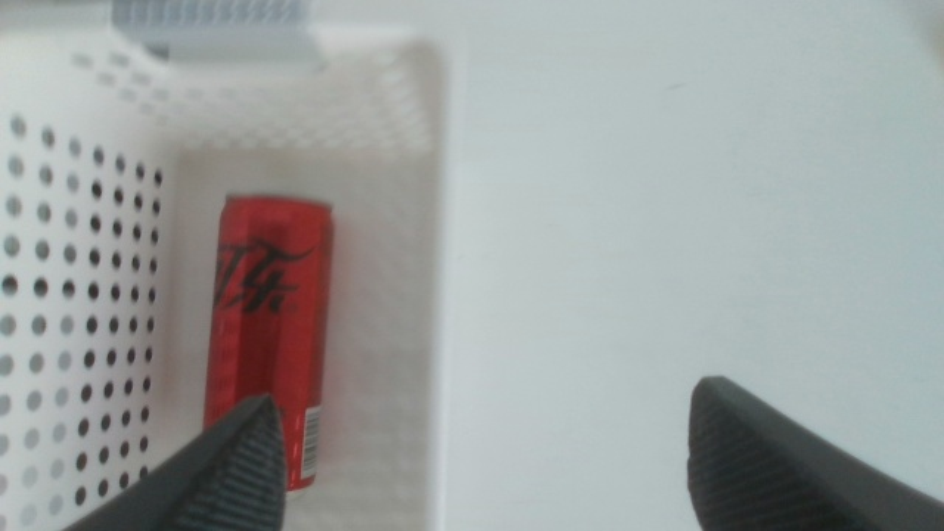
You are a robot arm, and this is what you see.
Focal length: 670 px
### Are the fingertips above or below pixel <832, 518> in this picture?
In the picture, the fingertips are above pixel <832, 518>.

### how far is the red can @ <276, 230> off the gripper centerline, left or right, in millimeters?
Should be 91 millimeters left.

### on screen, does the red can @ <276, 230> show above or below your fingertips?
The red can @ <276, 230> appears above the fingertips in the photo.

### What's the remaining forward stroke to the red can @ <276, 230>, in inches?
7.3 inches.

